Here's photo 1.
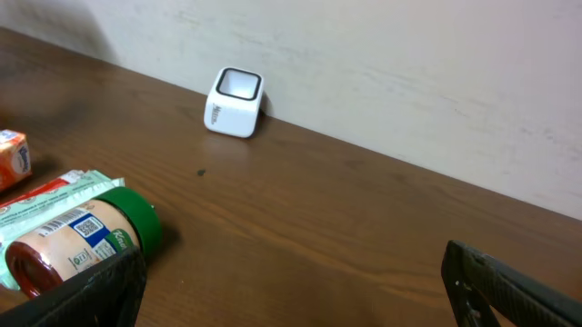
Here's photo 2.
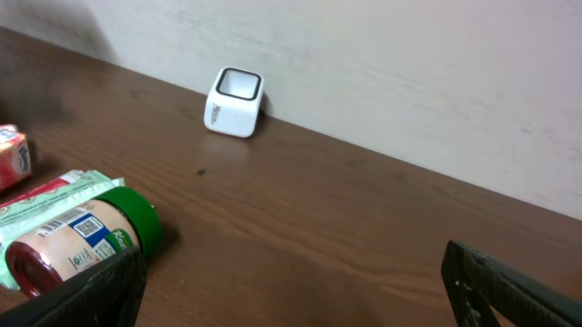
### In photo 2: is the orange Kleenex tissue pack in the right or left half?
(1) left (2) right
(1) left

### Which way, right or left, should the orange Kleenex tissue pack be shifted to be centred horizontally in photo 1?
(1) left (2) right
(2) right

